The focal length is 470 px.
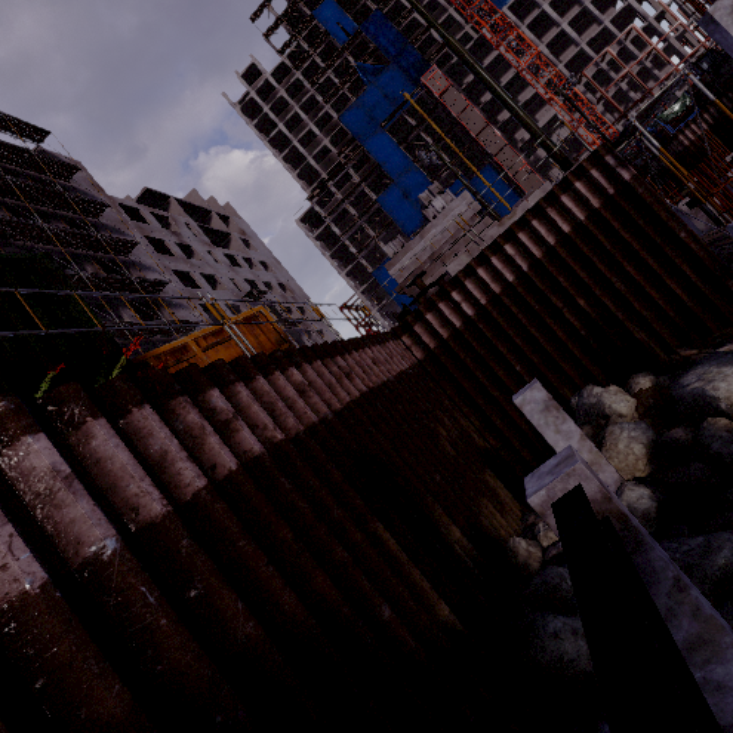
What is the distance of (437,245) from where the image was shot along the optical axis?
1680cm

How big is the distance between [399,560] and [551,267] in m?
10.0

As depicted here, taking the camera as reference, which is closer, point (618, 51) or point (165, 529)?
point (165, 529)

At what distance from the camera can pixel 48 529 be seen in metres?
3.10

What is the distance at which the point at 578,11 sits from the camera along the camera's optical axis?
207ft

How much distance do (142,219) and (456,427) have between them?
151 ft

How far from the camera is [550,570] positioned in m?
7.34

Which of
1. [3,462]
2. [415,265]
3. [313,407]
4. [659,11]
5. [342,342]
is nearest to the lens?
[3,462]

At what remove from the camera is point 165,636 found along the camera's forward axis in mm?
3088

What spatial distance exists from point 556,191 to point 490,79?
4.35 meters

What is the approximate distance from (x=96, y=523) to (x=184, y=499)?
2.85ft

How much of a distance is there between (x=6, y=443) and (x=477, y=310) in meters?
12.2

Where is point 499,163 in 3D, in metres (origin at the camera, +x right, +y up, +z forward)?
(19.23, 29.13, 65.46)

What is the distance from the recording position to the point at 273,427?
5.59 m

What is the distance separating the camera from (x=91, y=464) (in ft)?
11.9

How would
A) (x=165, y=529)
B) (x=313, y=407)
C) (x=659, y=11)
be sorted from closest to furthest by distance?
(x=165, y=529) → (x=313, y=407) → (x=659, y=11)

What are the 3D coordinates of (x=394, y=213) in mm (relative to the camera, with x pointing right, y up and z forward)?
(4510, 23572, 71576)

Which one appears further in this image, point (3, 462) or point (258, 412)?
point (258, 412)

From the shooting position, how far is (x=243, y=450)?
5027mm

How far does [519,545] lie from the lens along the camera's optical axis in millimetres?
8907

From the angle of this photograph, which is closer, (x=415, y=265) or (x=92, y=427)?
(x=92, y=427)

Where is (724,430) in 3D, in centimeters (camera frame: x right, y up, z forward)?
(672, -118, 859)

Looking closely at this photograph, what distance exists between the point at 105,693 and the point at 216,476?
201 centimetres
